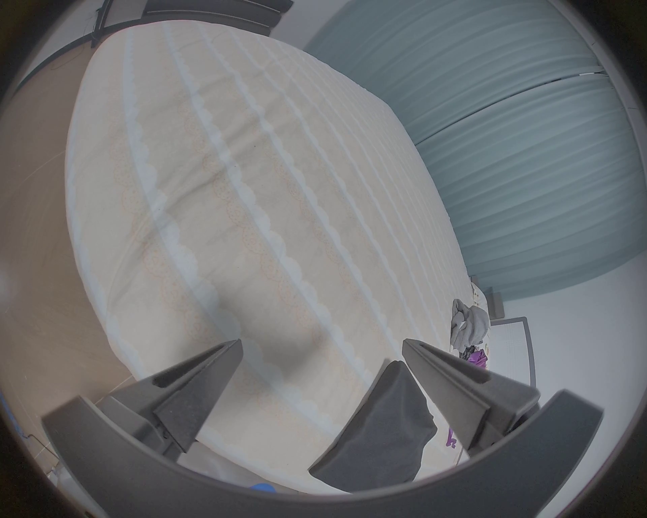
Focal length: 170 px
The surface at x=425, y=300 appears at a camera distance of 37.0 cm.
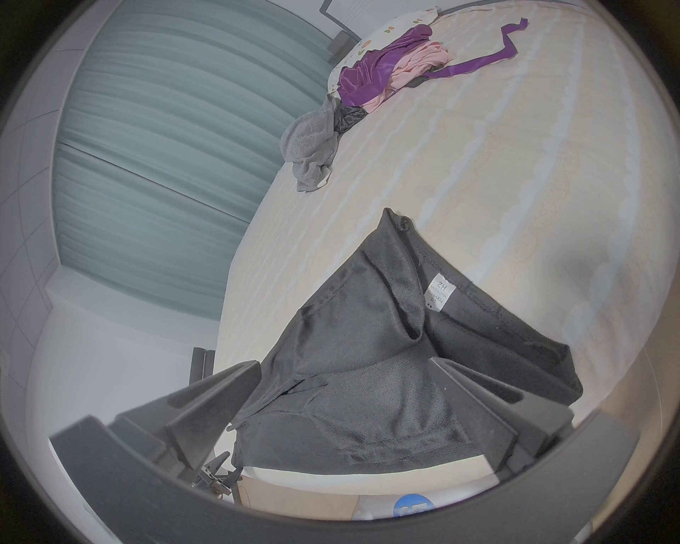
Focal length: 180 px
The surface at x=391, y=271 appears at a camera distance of 16.6 cm.
